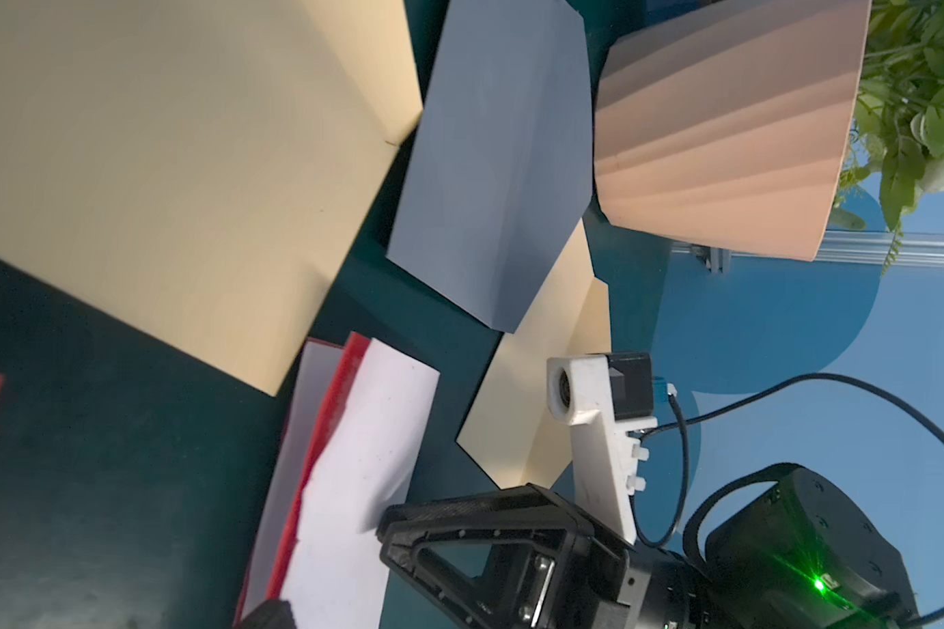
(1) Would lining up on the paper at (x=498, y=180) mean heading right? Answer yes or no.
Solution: No
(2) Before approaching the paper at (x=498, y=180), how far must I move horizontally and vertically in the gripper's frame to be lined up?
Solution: Left 1.4 cm, then up 4.6 cm
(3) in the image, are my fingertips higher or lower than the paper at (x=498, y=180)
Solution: Lower
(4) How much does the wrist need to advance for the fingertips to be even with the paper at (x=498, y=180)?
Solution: 20.6 cm
